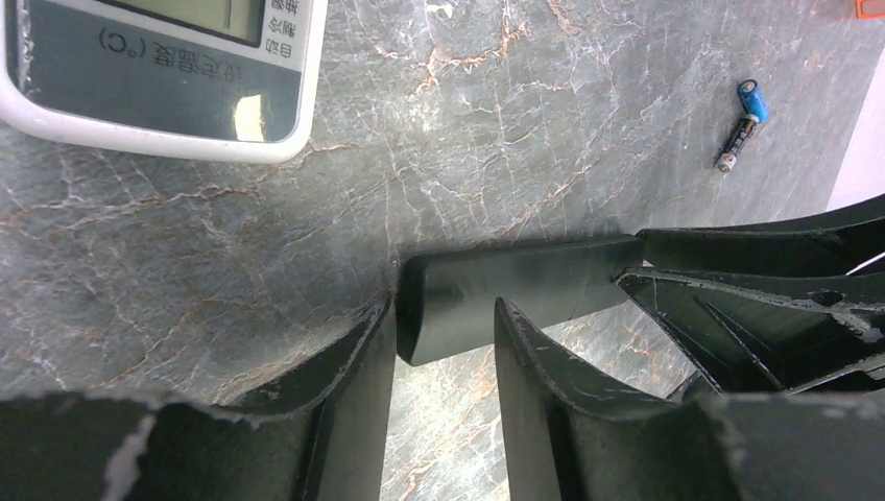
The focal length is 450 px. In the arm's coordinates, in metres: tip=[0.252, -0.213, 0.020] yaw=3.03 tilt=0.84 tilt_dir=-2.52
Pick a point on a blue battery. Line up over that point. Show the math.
Blue battery: pixel (747, 89)
Going straight down, the gripper lands at: (438, 305)
Gap right in the image ≈ 0.249 m
Gap up in the image ≈ 0.065 m
Image right, in the arm's axes = (cos(yaw), sin(yaw)) = (cos(3.03), sin(3.03)) = (-0.994, 0.111)
Image up, in the arm's axes = (-sin(yaw), cos(yaw)) = (-0.111, -0.994)
Move = gap right · image right + gap up · image up = 0.249 · (-0.994, 0.111) + 0.065 · (-0.111, -0.994) = (-0.255, -0.037) m
Goal = tip + move = (0.252, -0.213) + (-0.255, -0.037) = (-0.003, -0.250) m
Distance to move = √((-0.255)² + (-0.037)²) = 0.258 m
Lined up before moving (within 0.02 m)? 0.258 ≥ 0.02, so no
